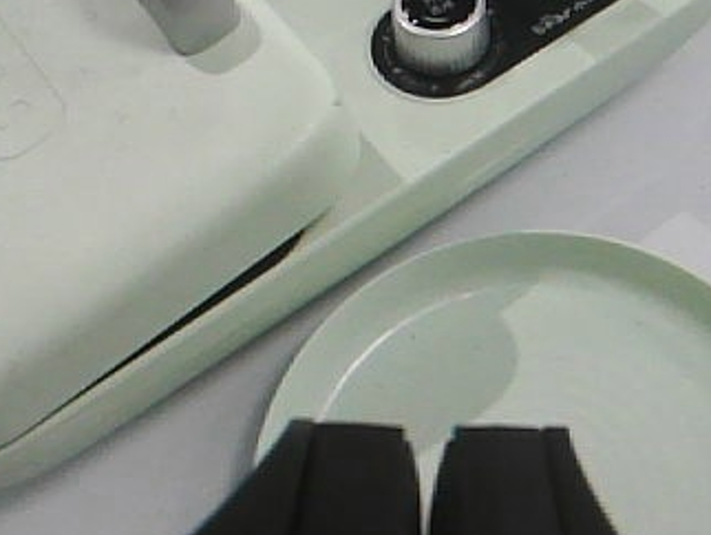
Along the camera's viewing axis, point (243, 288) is 34.6 centimeters out.
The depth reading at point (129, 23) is 33.9 centimeters.
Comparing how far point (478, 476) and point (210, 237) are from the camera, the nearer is point (478, 476).
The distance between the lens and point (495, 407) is 37.1 centimeters.
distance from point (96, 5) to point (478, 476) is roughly 27.9 centimeters
